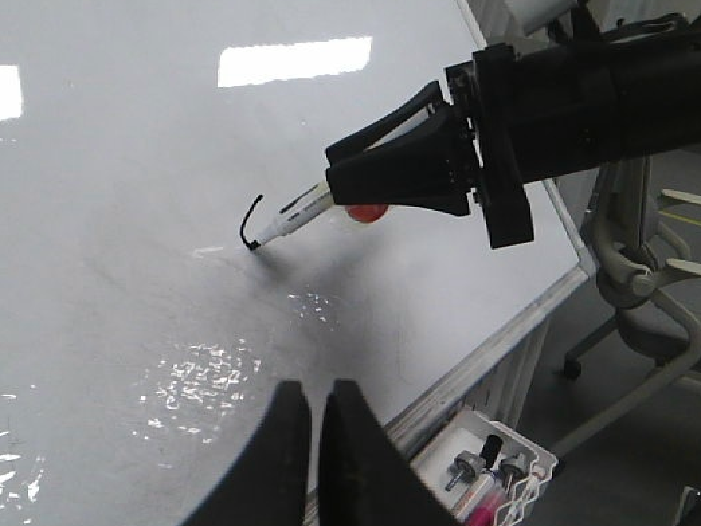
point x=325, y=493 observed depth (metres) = 0.100
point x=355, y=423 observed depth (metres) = 0.096
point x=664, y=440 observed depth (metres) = 1.948
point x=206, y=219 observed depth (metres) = 0.367
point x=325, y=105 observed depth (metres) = 0.478
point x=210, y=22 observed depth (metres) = 0.415
